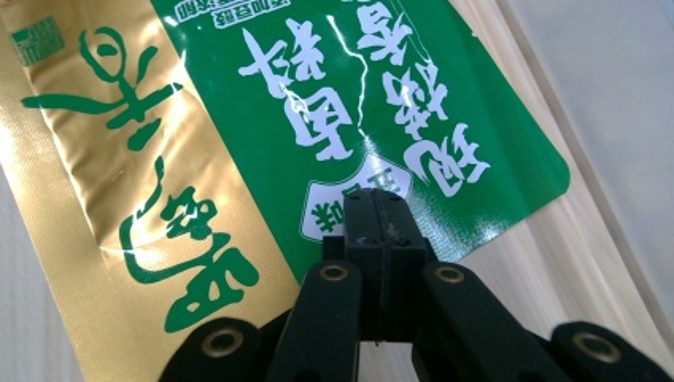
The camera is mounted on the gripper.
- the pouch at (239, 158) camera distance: 11.1 centimetres
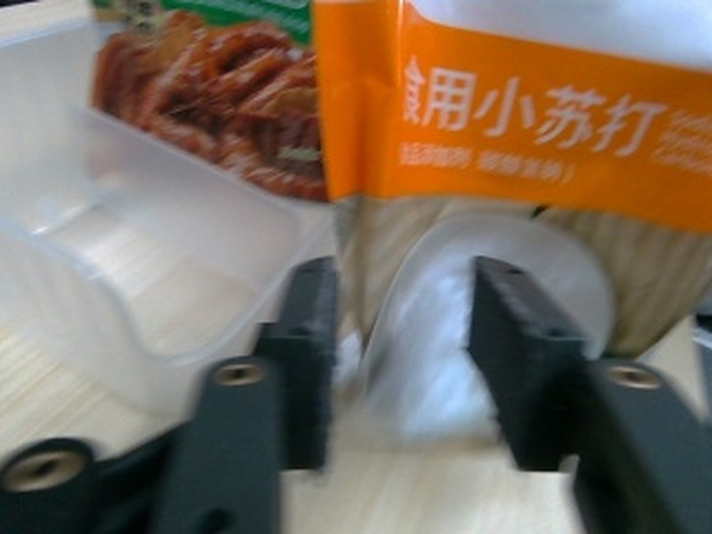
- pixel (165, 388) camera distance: 17.6 centimetres
